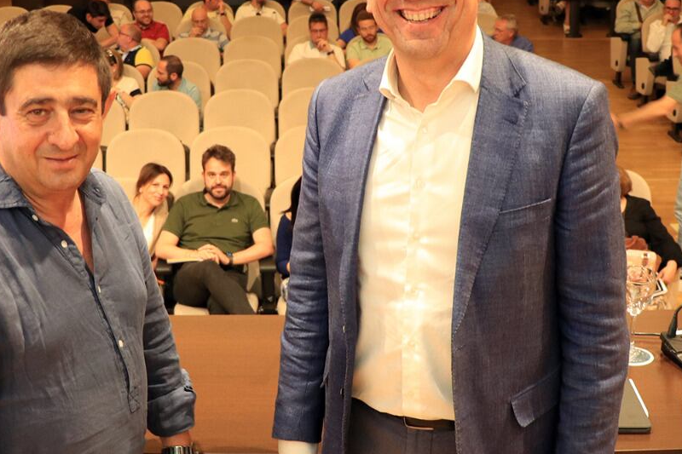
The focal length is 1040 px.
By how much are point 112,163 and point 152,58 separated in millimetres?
2344

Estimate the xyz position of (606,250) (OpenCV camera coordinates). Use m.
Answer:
(0.39, 0.04, 1.55)

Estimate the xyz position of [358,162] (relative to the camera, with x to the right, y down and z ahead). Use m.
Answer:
(0.03, -0.10, 1.63)

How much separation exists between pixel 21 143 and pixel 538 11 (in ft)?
36.5

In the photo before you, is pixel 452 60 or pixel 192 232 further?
pixel 192 232

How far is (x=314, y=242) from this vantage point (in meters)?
1.73

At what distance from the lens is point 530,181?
1532 mm

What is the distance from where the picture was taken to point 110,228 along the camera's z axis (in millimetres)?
1750

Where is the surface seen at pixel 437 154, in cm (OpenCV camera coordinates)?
(15, -11, 160)

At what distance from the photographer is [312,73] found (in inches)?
271

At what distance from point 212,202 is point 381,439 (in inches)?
121

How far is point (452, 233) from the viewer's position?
5.19 ft

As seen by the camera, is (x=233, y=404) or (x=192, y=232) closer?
(x=233, y=404)

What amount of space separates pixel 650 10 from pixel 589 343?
27.3 ft

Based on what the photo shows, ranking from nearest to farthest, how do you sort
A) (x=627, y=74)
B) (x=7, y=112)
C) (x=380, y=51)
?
(x=7, y=112), (x=380, y=51), (x=627, y=74)

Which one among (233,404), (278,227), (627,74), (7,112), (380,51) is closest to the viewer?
(7,112)

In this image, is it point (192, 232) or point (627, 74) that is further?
point (627, 74)

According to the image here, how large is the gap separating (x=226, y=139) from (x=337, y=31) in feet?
12.6

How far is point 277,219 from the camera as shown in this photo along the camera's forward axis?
15.7 ft

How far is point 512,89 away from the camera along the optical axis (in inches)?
61.6

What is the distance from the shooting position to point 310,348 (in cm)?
174

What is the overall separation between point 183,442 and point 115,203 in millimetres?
465

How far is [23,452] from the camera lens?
161cm
